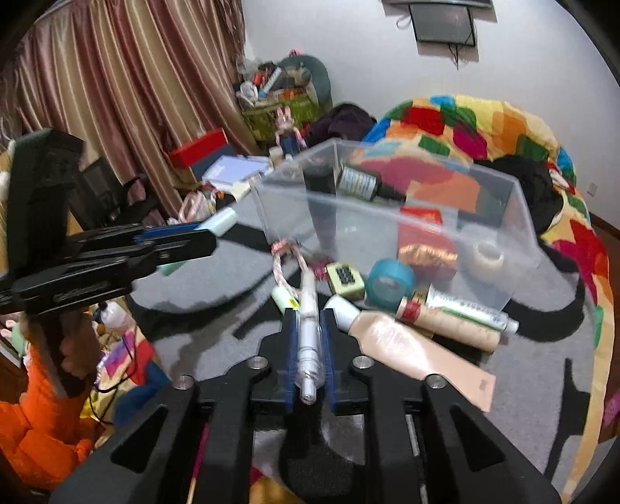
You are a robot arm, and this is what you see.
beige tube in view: Yep.
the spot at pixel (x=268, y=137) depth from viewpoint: 1.766 m.
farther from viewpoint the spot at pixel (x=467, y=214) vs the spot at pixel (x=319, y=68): The spot at pixel (x=319, y=68).
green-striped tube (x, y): (x=469, y=309)
